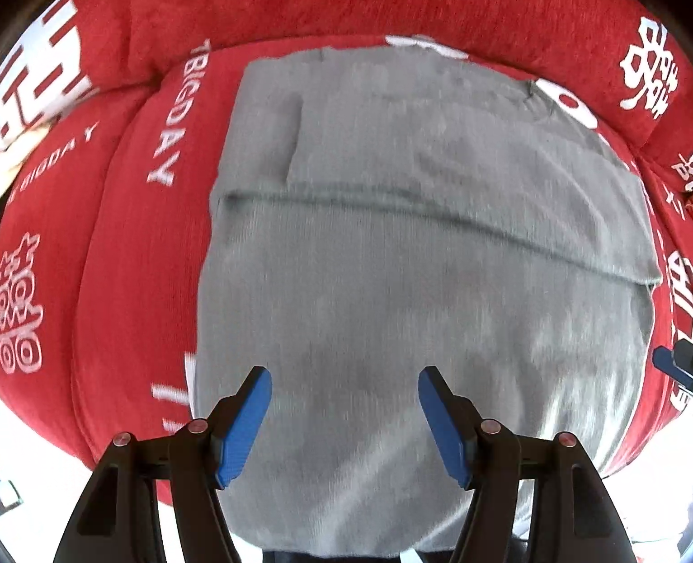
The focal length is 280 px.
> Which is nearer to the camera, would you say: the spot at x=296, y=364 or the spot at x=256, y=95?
spot at x=296, y=364
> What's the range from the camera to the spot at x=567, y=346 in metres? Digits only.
0.148
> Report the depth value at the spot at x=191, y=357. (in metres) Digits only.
0.154
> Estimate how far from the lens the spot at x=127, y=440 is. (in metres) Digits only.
0.057
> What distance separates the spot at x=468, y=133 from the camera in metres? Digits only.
0.182
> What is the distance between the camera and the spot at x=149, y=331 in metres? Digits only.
0.160
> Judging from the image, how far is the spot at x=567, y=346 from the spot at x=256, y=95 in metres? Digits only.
0.300
